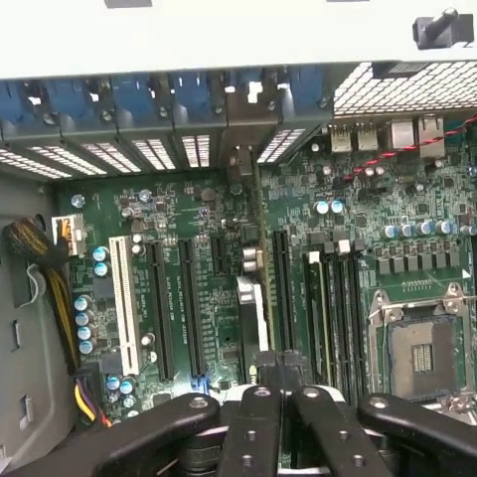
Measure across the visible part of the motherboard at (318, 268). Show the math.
Actual size ≈ 27.5 cm
Opposite edges: (73, 285), (472, 258)
Size in the image = √((472 - 73)² + (285 - 258)²) = 400 px
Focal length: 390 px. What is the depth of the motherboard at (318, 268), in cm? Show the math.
Distance = focal length · actual size / size in the image = 390 · 27.5 / 400 = 26.8 cm
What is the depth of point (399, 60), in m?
0.114
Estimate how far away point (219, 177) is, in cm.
25.7
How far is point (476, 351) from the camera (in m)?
0.283
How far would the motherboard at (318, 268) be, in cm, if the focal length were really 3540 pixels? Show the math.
Distance = focal length · actual size / size in the image = 3540 · 27.5 / 400 = 243.4 cm
